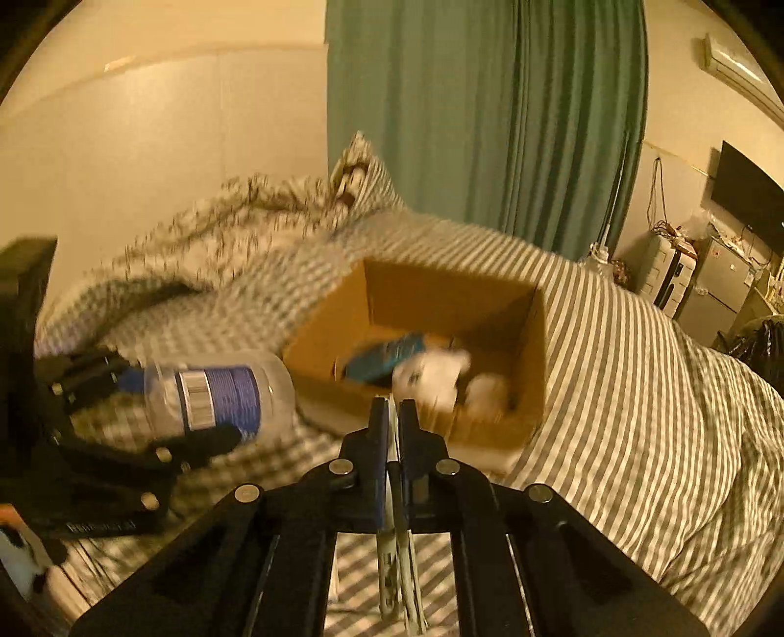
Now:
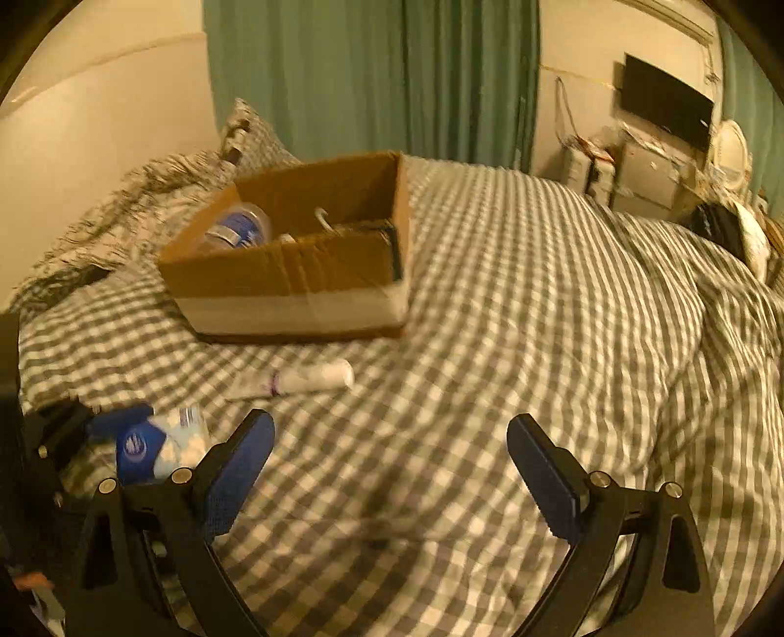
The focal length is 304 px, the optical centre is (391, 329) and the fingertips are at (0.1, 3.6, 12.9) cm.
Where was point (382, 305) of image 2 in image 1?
[501, 460]
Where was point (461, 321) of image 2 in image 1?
[553, 474]
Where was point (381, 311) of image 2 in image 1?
[498, 462]
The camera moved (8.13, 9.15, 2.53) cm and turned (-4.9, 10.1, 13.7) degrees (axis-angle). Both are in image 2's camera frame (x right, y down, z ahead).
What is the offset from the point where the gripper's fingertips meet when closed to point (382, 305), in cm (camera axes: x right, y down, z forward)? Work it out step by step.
Same point in image 1: (501, 460)
Lens distortion: too large to triangulate
Depth by eye ≈ 23.2 cm
Right of the camera = (x - centre x) × depth / focal length = (382 - 391) × 23.2 / 304 = -0.7 cm
Down from the camera = (y - centre y) × depth / focal length = (305 - 329) × 23.2 / 304 = -1.8 cm
From the fingertips = (right, down, depth) - fingertips = (-0.7, -1.8, 23.2) - (0.1, 3.6, 12.9) = (-0.8, -5.4, 10.3) cm
Is that point where the fingertips would close? no
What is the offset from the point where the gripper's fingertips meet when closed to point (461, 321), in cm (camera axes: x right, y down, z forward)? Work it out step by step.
Same point in image 1: (553, 474)
Lens distortion: too large to triangulate
Depth by eye ≈ 25.5 cm
Right of the camera = (x - centre x) × depth / focal length = (461 - 391) × 25.5 / 304 = 5.9 cm
Down from the camera = (y - centre y) × depth / focal length = (321 - 329) × 25.5 / 304 = -0.7 cm
From the fingertips = (right, down, depth) - fingertips = (5.9, -0.7, 25.5) - (0.1, 3.6, 12.9) = (5.8, -4.3, 12.6) cm
Is that point where the fingertips would close? no
